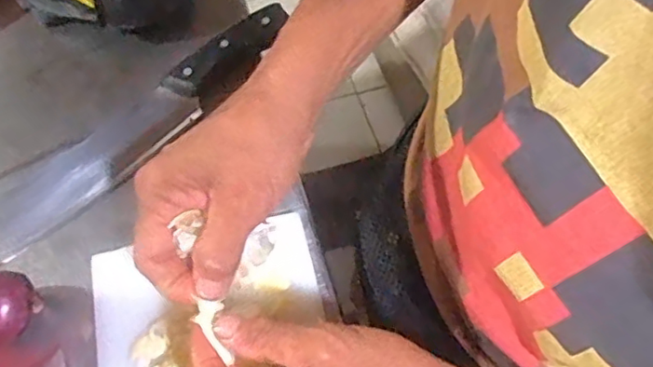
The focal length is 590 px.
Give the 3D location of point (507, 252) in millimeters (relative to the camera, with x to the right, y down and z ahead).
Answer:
(88, 34, 295)

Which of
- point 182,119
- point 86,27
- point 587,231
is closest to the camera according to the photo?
point 587,231

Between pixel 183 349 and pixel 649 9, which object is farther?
pixel 183 349

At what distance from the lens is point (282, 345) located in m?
0.283

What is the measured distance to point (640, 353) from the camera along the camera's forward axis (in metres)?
0.257

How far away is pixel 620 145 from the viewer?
9.40 inches

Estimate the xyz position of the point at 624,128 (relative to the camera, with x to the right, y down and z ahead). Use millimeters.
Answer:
(115, -21, 236)

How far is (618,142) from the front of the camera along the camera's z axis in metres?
0.239

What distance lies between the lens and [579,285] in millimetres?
270

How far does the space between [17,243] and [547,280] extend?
0.360 m

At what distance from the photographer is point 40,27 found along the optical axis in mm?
526

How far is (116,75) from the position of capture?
0.500 meters

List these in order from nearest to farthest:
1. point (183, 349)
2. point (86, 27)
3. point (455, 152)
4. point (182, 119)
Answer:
1. point (455, 152)
2. point (183, 349)
3. point (182, 119)
4. point (86, 27)

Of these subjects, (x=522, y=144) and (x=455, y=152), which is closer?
(x=522, y=144)

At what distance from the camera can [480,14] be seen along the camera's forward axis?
306 mm

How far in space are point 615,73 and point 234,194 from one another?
0.564 ft

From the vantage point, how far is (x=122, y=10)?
1.658ft

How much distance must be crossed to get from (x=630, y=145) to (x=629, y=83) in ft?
0.080

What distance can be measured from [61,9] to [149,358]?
33.0 cm

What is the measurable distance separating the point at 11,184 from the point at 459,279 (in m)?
0.341

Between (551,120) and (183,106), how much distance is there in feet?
0.986

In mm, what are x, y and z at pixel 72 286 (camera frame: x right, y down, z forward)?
(-183, 74, 417)

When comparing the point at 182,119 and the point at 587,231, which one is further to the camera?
the point at 182,119
